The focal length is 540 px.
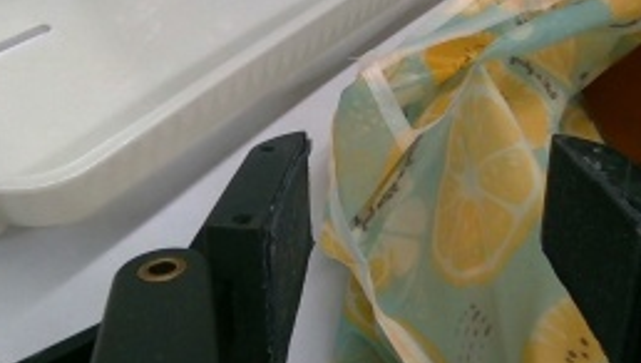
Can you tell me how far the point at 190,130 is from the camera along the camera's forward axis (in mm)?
184

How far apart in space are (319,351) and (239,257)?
4.42 inches

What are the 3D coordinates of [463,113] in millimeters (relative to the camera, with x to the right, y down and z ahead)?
(37, -18, 137)

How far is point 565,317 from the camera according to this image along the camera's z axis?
0.11m

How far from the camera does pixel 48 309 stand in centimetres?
16.6

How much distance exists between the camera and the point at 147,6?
0.22m

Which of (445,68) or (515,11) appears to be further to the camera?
(515,11)

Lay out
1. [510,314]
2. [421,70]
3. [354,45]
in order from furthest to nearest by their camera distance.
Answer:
[354,45] > [421,70] > [510,314]

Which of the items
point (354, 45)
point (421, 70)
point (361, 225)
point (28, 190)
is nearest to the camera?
point (28, 190)

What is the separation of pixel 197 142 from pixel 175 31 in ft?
0.17

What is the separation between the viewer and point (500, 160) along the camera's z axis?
0.400 ft

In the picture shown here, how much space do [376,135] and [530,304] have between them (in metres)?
0.08

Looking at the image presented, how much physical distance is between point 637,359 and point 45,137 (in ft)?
0.59

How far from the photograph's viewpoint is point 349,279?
7.54 inches

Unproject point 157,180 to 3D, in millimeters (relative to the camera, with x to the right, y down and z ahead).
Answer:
(-55, -1, 191)

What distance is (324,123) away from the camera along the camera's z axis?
22.0 cm

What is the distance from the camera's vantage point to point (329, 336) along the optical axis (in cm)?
18.1

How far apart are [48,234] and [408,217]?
0.11 metres

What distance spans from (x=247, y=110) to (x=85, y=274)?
0.08 metres

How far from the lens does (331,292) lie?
18.8 cm

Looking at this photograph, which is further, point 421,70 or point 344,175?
point 421,70

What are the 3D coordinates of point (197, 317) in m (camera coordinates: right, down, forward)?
(-0.014, 0.016, 0.065)

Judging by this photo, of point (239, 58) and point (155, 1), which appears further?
point (155, 1)
